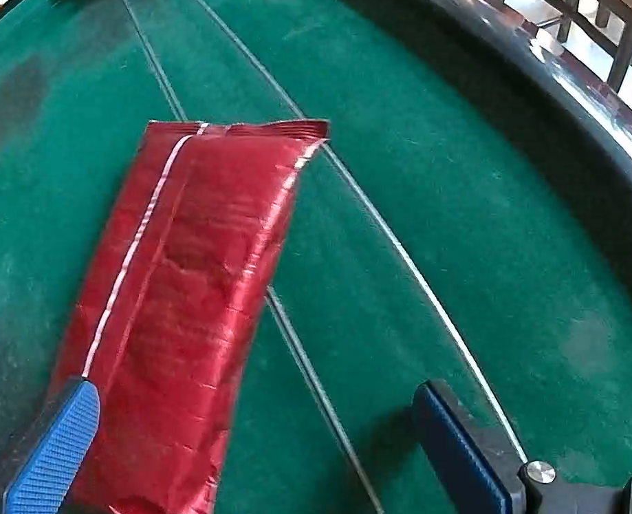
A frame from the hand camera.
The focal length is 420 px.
Please report the distance between the lens and pixel column 323, row 57.
Answer:
0.188 metres
quick q: pixel column 80, row 79 farther from cam than pixel column 158, row 490?
Answer:
Yes
Given 0.4 metres, is pixel column 190, row 148 nearer the camera than that?
Answer:
Yes
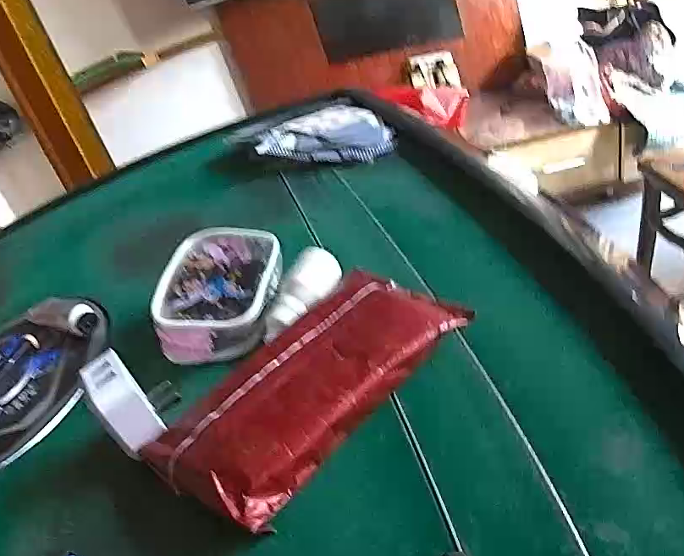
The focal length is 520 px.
Please report the distance between the lens and pixel column 279, row 80.
Answer:
1.640 metres
quick q: pixel column 394, row 391 farther from cam than pixel column 541, row 41?
Answer:
No
Given 3 metres, is pixel column 283, row 49 nearer the camera than that?
Answer:
Yes
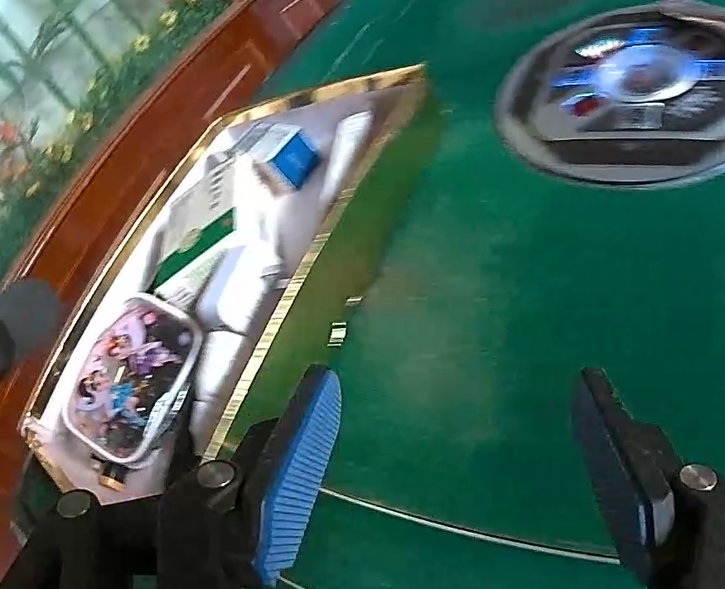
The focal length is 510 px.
Please report the distance between the lens and pixel column 194, row 95.
Answer:
1.171 metres
quick q: pixel column 648, row 89 farther from cam than pixel column 117, row 12?
Answer:
No
Given 0.1 metres, is pixel column 209, row 296 nearer the camera than that?
Answer:
No
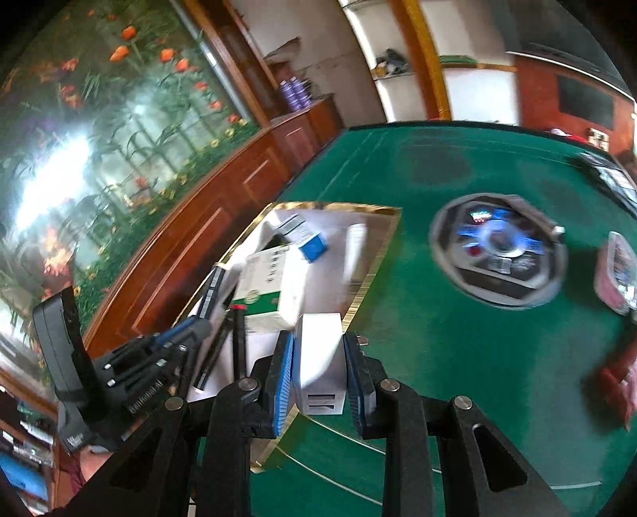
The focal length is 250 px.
Please report the distance between the lens and pixel column 137, row 215.
Answer:
0.794 metres
quick q: pixel column 253, row 424 farther from cam than pixel column 511, row 295?
Answer:
No
Given 0.48 metres, is pixel column 171, row 294 nearer the camera than that?
Answer:
No
